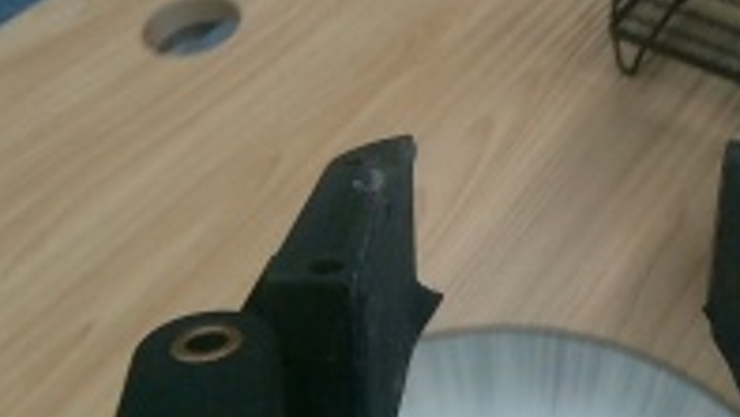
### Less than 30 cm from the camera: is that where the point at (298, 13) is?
Nope.

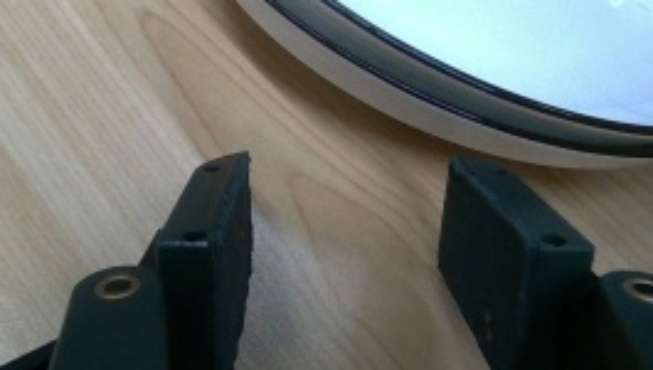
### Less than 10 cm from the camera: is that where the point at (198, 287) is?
Yep.

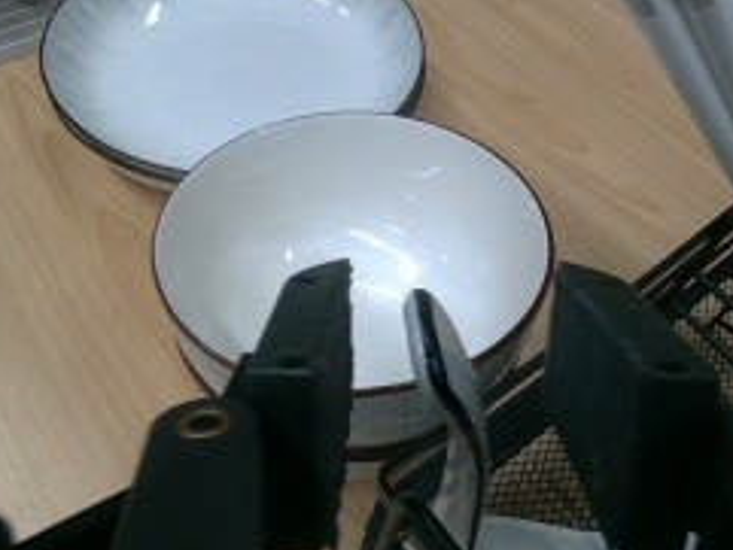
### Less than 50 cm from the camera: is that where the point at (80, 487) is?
Yep.

